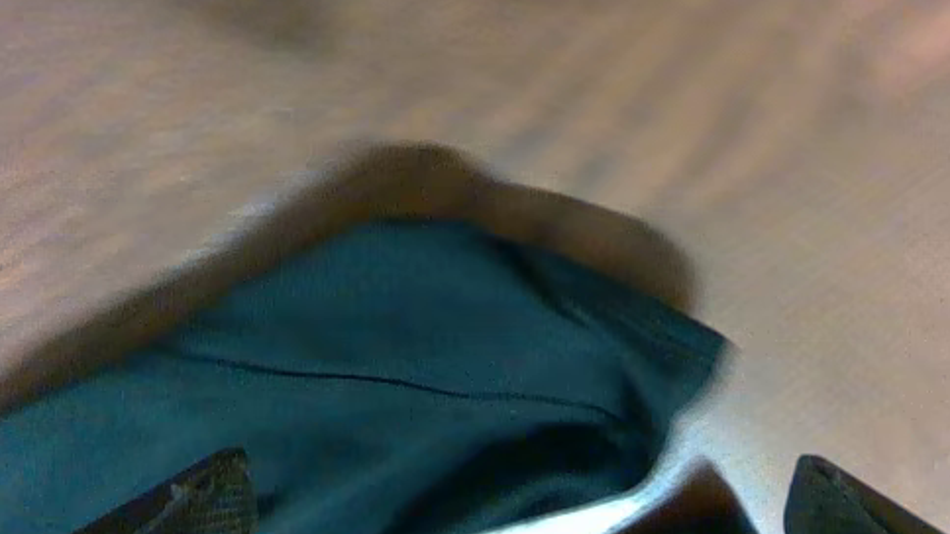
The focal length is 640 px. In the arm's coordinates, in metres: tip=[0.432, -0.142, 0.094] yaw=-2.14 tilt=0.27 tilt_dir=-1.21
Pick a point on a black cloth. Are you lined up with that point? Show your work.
Black cloth: at (444, 383)
Going straight down, the gripper lands at: (467, 313)
Offset right in the picture ≈ -0.008 m
Offset up in the picture ≈ -0.023 m
Picture right, in the arm's axes = (cos(yaw), sin(yaw)) = (cos(-2.14), sin(-2.14)) = (-0.539, -0.842)
Picture up, in the arm's axes = (-sin(yaw), cos(yaw)) = (0.842, -0.539)
Move = offset right × picture right + offset up × picture up = -0.008 × (-0.539, -0.842) + (-0.023) × (0.842, -0.539) = (-0.015, 0.019) m
Goal = tip + move = (0.432, -0.142) + (-0.015, 0.019) = (0.417, -0.123) m
Distance to move = √((-0.015)² + 0.019²) = 0.024 m
Lined up (within 0.02 m)? 0.024 ≥ 0.02, so no
